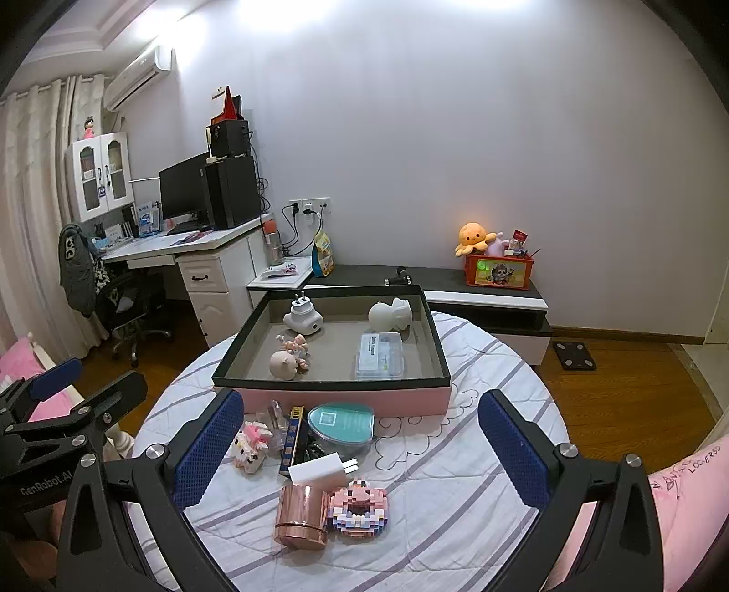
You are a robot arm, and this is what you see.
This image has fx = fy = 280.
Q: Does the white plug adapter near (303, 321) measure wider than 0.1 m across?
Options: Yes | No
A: No
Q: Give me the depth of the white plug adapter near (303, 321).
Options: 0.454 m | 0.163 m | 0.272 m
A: 0.454 m
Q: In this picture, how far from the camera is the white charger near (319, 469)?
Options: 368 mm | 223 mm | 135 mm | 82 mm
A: 223 mm
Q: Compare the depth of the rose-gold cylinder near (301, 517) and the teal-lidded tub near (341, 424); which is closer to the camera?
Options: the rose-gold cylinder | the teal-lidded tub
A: the rose-gold cylinder
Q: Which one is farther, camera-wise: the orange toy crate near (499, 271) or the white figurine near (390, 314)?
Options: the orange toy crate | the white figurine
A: the orange toy crate
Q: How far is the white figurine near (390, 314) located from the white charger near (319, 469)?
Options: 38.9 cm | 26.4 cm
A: 26.4 cm
